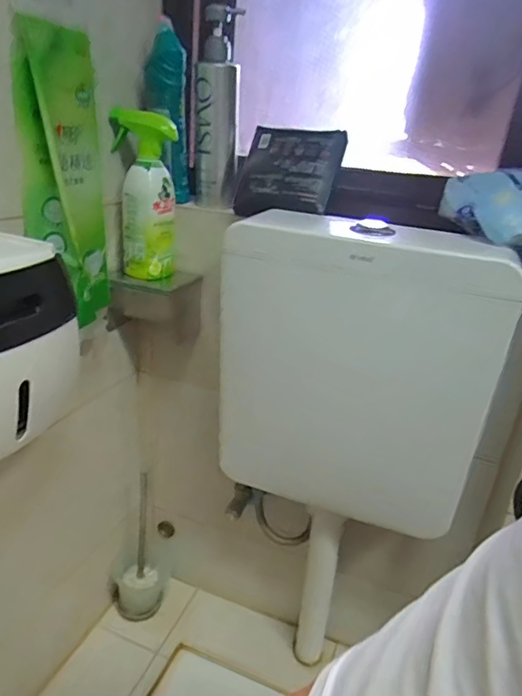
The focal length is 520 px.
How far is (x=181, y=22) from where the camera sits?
31.81 inches

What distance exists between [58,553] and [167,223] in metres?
0.569

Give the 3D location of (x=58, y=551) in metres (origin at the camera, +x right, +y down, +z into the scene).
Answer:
(-0.336, 0.338, 0.849)

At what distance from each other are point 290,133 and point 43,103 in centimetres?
33.1

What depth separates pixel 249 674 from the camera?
92.5 cm

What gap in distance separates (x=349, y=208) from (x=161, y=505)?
2.190 feet

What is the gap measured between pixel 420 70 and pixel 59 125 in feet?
2.531

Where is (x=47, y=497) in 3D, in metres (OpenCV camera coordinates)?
(-0.330, 0.231, 0.795)

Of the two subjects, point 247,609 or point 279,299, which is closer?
point 279,299

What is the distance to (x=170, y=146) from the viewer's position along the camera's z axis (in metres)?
0.738

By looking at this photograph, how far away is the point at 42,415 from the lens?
0.543 m

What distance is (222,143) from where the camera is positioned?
74.6 centimetres

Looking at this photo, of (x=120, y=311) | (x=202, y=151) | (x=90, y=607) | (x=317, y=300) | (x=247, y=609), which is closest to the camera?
(x=317, y=300)

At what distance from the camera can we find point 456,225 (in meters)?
0.706

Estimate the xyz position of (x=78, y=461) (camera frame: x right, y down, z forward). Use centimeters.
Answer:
(-28.8, 18.0, 81.1)

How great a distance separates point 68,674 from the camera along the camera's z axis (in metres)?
0.880

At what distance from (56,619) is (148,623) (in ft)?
0.633

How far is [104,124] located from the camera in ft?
2.357

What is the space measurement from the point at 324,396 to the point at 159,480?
1.487ft

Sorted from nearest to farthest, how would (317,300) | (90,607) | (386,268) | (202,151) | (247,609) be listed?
(386,268), (317,300), (202,151), (90,607), (247,609)

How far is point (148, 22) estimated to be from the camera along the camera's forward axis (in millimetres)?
748

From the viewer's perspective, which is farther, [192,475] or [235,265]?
[192,475]
